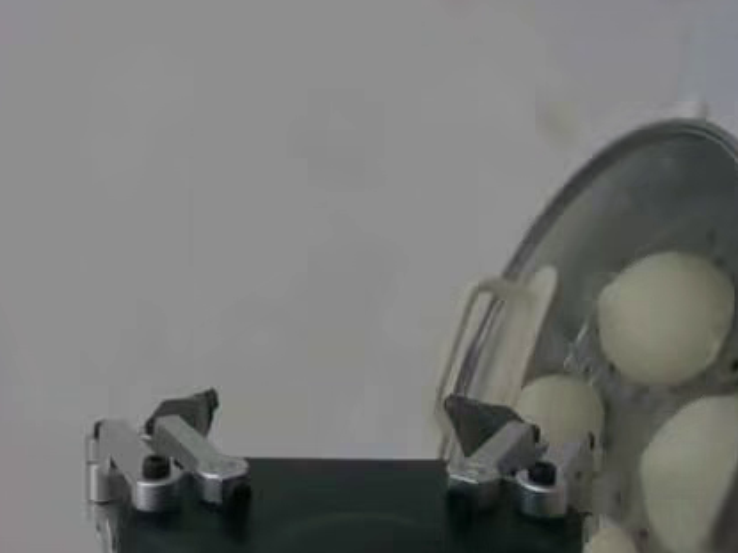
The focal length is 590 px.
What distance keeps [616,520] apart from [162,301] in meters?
0.45

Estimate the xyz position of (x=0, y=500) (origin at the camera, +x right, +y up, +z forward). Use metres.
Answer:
(-0.354, -0.216, 0.532)

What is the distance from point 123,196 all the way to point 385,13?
380 mm

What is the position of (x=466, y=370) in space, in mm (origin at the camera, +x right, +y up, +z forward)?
(67, -65, 419)

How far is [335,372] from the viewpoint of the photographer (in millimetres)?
616

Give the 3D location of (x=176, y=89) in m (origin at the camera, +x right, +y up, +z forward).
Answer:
(-0.216, 0.209, 0.631)

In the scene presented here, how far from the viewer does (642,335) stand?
337 mm

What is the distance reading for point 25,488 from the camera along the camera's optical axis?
21.17 inches

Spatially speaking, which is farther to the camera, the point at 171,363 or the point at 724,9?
the point at 724,9

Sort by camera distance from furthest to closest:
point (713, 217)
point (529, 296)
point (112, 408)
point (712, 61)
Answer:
point (712, 61)
point (112, 408)
point (529, 296)
point (713, 217)

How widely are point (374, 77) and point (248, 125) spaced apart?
162 millimetres

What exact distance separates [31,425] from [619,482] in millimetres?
515

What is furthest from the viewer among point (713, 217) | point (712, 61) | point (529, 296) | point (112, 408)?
point (712, 61)

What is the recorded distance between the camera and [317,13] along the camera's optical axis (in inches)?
27.08

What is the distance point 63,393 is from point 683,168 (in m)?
0.56

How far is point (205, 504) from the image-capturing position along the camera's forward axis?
14.9 centimetres

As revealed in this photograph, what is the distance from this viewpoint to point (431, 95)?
2.285ft

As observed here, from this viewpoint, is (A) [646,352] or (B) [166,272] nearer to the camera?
(A) [646,352]

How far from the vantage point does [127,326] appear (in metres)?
0.58

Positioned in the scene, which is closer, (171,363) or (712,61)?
(171,363)

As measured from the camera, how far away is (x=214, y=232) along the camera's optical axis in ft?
2.02

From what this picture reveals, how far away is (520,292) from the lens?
0.40 m

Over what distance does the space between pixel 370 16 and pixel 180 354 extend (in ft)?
1.49
